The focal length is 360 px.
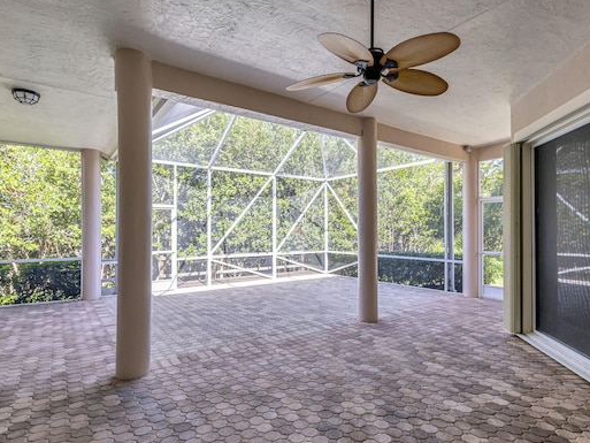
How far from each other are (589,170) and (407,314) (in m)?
3.05

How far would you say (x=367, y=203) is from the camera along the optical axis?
16.4 feet

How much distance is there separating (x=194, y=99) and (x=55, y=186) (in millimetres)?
5644

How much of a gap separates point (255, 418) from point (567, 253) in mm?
3295

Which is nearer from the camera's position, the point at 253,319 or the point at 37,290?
the point at 253,319

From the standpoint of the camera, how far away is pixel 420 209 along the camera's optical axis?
8.37 m

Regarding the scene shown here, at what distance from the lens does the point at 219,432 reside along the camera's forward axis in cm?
233

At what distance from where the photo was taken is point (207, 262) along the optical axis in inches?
326

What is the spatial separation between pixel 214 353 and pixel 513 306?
3489 millimetres

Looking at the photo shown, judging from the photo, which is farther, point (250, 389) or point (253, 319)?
point (253, 319)

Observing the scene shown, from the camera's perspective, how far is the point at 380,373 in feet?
10.4

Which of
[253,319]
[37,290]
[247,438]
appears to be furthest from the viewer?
[37,290]

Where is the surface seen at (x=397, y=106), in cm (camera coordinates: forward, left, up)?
(452, -130, 146)

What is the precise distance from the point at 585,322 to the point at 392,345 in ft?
5.89

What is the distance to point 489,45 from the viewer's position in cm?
291

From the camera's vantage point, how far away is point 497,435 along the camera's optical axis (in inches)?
86.5

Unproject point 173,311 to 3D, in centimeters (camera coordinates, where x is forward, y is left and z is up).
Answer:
(589, 195, -145)

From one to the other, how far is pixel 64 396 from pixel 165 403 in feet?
2.68

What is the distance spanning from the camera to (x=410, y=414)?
2467 millimetres

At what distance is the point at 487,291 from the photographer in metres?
6.59

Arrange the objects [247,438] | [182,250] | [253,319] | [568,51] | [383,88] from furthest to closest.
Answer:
[182,250] > [253,319] > [383,88] > [568,51] > [247,438]

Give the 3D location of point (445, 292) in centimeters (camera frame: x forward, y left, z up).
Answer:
(712, -303, -143)
